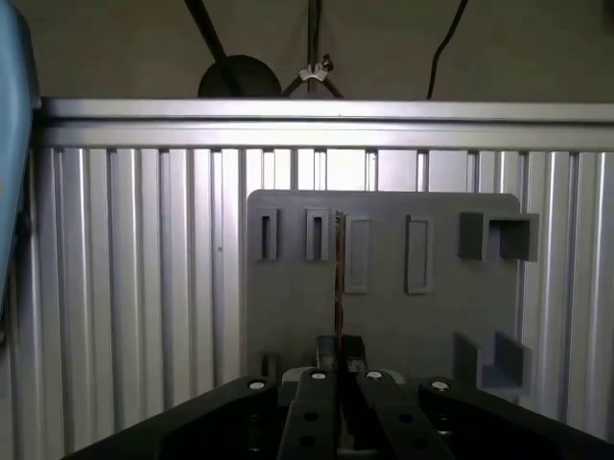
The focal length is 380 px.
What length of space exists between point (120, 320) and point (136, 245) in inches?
2.39

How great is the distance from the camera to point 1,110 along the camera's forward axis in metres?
0.242

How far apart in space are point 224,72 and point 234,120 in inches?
26.22

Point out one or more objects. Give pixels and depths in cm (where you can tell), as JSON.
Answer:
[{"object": "ram", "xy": [339, 279]}, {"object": "grey fixture plate", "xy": [433, 315], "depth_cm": 29.0}]

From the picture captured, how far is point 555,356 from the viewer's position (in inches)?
11.86

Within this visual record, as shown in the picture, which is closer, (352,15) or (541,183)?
(541,183)

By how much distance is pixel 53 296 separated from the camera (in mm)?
292

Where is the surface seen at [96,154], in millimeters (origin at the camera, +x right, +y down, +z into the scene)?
(-161, -60, 286)

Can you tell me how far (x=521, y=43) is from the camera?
1.136 metres

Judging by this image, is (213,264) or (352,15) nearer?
(213,264)

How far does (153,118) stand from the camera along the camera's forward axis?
0.286 meters

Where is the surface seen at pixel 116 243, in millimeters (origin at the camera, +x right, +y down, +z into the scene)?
(-148, 8, 291)

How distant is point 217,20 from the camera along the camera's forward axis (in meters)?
1.116

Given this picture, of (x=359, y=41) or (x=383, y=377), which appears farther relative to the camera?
(x=359, y=41)

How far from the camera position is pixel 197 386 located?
0.299m

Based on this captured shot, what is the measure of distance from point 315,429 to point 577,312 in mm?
306

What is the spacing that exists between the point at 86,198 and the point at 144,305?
0.093 meters

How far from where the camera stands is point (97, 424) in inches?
11.75
